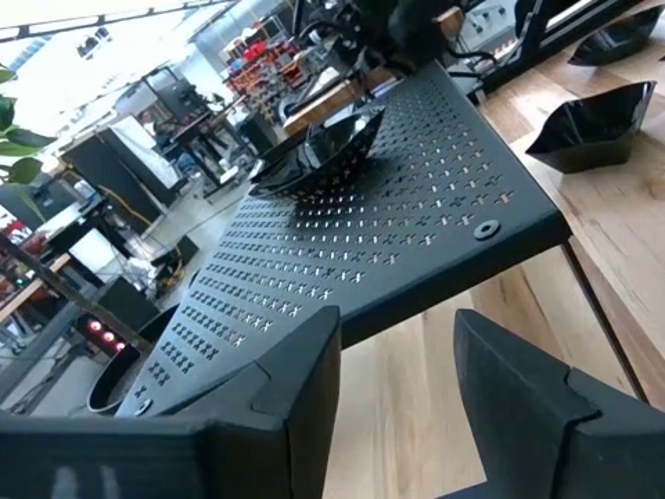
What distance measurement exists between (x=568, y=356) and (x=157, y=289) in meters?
5.079

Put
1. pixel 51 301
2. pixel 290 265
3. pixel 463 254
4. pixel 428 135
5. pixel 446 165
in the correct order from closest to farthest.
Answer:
pixel 463 254 < pixel 446 165 < pixel 290 265 < pixel 428 135 < pixel 51 301

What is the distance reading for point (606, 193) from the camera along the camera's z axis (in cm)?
34.6

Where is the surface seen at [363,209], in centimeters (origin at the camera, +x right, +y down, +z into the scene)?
(1.7, -2.1, 23.9)

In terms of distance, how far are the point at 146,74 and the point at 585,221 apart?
5163mm

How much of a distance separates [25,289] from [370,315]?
4.171 m

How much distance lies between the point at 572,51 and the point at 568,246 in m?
0.437

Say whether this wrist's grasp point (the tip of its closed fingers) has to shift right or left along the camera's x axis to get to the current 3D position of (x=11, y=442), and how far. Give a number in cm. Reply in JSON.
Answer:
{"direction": "left", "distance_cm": 4.3}

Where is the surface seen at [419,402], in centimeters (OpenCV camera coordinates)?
(6.0, 10.6, 30.4)

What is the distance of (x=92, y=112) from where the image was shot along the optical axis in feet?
15.478

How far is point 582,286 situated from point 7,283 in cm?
436.4

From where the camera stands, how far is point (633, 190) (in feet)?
1.079

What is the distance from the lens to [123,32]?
4538mm

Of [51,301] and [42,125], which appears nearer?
[51,301]

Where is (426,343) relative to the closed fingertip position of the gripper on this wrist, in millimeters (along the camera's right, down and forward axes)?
(55, 53, 238)

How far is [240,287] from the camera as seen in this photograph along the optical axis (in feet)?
0.851

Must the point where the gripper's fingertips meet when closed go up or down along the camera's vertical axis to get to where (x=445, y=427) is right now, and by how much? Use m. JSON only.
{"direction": "down", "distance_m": 0.092}

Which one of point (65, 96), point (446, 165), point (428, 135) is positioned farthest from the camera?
point (65, 96)

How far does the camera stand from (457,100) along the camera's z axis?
0.944ft

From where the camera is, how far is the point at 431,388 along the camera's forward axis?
30.7 cm

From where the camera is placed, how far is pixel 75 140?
4735 millimetres

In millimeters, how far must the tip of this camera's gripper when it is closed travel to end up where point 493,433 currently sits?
33

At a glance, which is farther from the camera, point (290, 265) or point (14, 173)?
point (14, 173)

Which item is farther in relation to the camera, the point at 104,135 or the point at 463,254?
the point at 104,135

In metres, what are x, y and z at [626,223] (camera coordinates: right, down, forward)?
(0.213, -0.019, 0.308)

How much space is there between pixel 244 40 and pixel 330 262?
15.699 ft

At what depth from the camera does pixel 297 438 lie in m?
0.062
